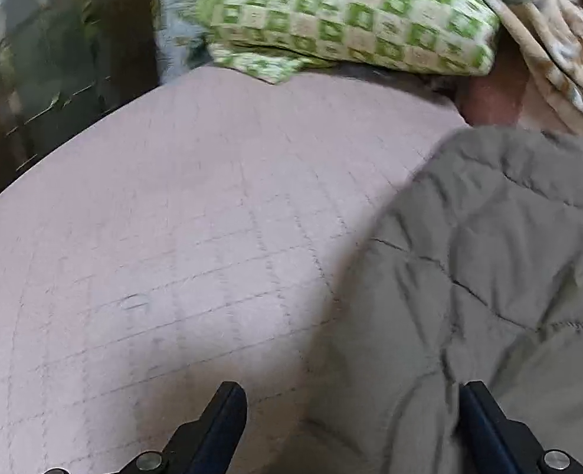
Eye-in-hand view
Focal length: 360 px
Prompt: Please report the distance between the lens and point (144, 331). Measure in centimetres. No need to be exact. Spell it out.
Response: twenty-one centimetres

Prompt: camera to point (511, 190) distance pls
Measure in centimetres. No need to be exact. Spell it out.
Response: seventeen centimetres

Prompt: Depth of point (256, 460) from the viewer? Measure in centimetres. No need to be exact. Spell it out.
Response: fifteen centimetres

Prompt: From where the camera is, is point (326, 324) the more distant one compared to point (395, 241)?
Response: yes

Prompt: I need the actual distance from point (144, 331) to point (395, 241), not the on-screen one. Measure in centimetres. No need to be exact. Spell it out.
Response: sixteen centimetres

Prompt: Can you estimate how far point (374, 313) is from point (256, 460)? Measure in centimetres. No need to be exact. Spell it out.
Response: nine centimetres

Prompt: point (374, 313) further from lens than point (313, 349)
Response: no

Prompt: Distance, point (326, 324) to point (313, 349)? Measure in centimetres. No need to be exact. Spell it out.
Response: two centimetres

